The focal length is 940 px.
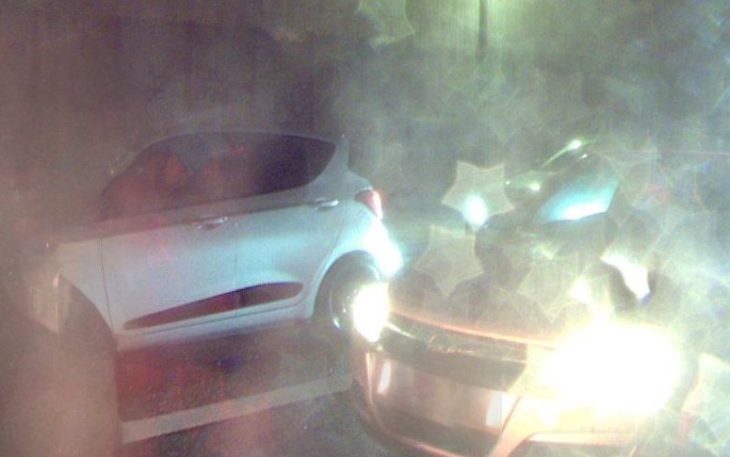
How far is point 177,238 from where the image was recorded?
5545 millimetres

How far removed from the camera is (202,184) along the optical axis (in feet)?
19.6

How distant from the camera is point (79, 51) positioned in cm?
1146

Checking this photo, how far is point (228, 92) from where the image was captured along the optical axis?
13.0m

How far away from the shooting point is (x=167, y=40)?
40.2 ft

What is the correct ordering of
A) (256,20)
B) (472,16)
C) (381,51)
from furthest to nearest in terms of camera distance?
(472,16)
(381,51)
(256,20)

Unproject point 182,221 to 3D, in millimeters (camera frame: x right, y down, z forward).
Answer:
(-1081, -39, 5592)

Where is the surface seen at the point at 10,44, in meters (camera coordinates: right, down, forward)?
(-4.18, -2.08, 10.91)

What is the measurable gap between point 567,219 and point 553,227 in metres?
0.64

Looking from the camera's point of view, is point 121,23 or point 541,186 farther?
point 121,23

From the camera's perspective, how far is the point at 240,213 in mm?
5843

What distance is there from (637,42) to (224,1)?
10.5m

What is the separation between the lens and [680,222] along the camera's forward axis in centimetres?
537

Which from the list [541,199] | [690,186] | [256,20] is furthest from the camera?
[256,20]

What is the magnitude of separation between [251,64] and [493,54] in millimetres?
5298

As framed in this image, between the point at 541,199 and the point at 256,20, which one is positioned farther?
the point at 256,20

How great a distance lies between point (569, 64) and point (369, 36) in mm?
5332

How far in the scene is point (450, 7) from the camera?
15778 mm

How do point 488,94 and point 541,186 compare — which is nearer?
point 541,186

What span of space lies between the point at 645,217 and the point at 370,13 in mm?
9776

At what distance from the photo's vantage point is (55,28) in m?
11.2

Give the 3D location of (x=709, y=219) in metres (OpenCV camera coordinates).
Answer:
(1.88, -0.05, 5.11)

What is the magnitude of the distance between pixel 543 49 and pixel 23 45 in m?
9.99
